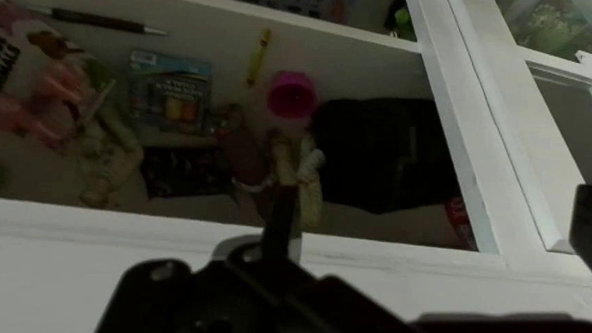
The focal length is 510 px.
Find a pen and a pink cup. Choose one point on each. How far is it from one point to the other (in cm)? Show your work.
Pen: at (64, 15), depth ≈ 53.9 cm
Pink cup: at (292, 98), depth ≈ 62.6 cm
Offset in the image plane ≈ 24.7 cm
Depth offset = 62.6 - 53.9 = 8.7 cm
Total distance = √(offset in the image plane² + depth offset²) = √(24.7² + 8.7²) = 26.2 cm
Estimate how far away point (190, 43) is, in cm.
58.3
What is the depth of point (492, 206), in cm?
43.1
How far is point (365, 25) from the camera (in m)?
0.91
